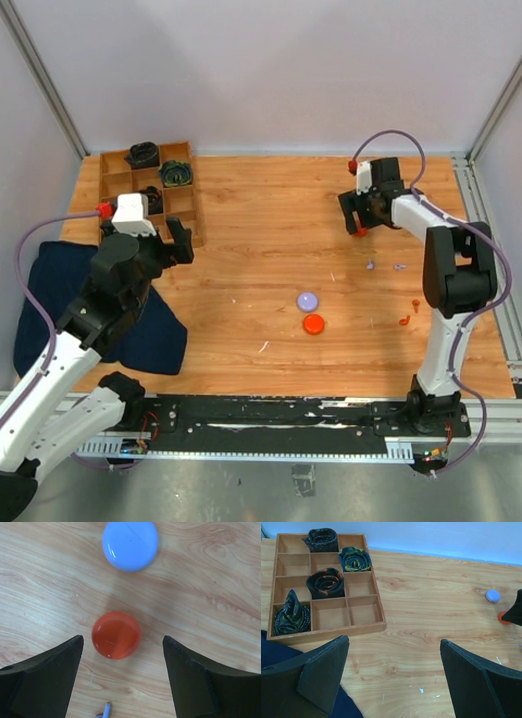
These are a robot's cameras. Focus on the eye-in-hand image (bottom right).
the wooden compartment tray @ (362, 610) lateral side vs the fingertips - left
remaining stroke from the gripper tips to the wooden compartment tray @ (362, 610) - 23.3 centimetres
